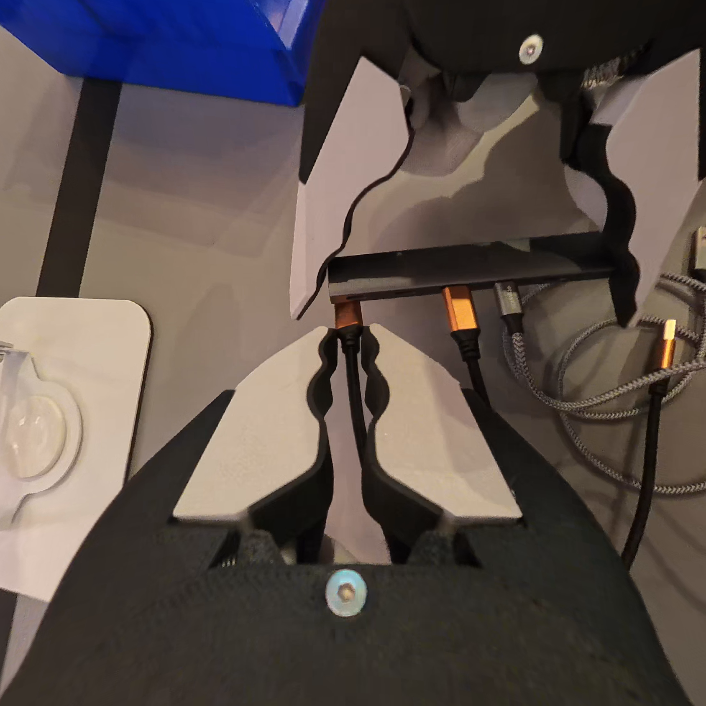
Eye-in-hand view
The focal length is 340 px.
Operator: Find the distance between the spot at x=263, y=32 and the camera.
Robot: 21 cm
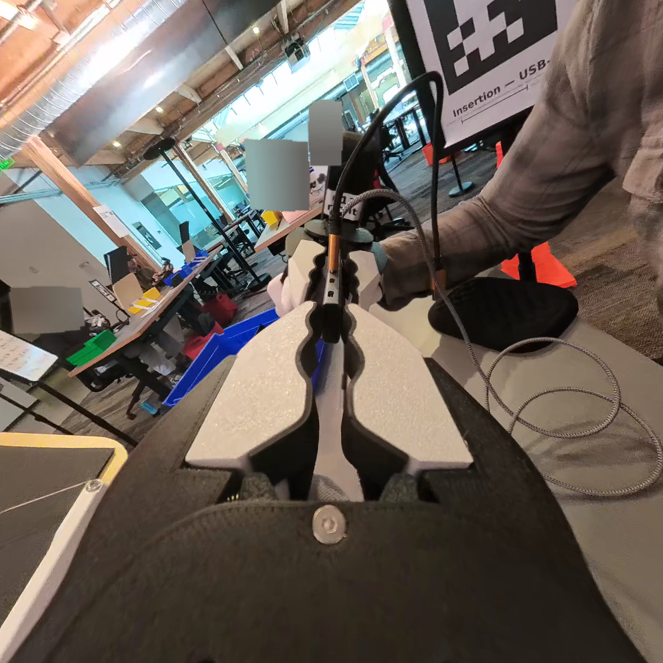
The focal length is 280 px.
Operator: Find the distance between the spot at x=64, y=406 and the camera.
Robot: 482 cm
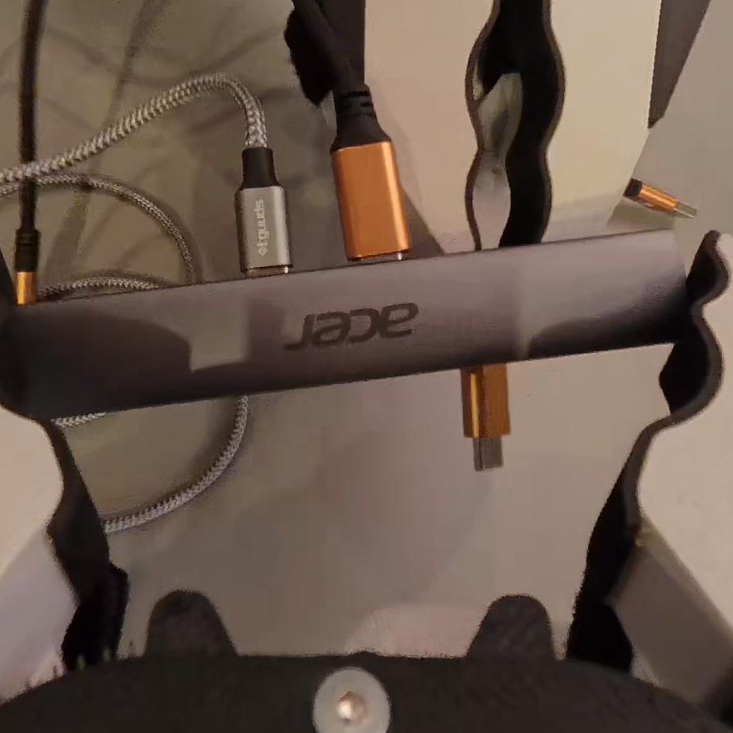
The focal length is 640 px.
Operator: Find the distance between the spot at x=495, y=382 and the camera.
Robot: 13 cm
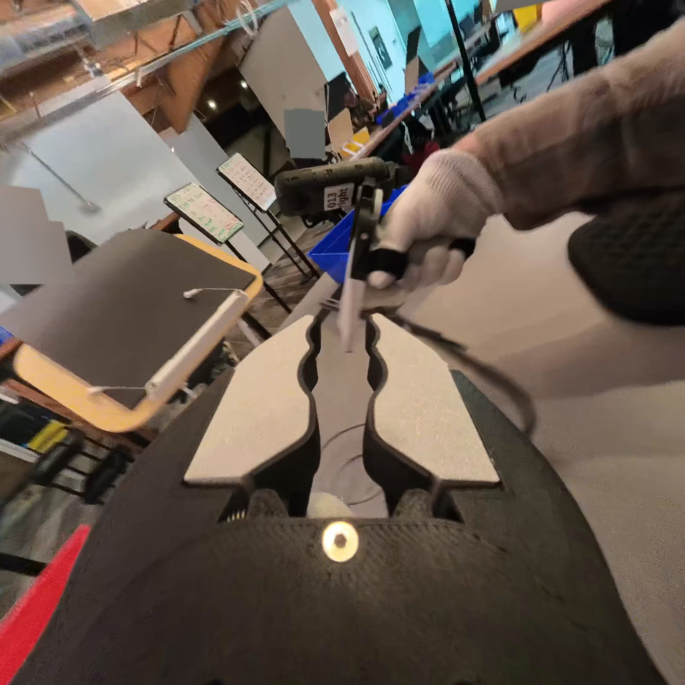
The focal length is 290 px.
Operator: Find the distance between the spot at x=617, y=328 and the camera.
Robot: 26 cm
